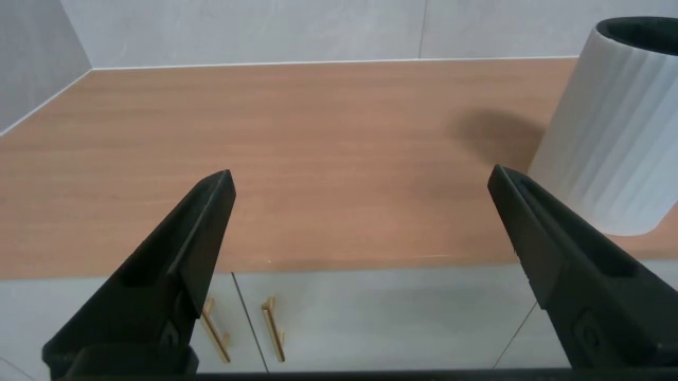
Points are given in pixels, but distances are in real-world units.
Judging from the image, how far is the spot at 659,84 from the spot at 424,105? 37.7 centimetres
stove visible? nope
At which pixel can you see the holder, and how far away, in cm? 625,126, 33.0 centimetres
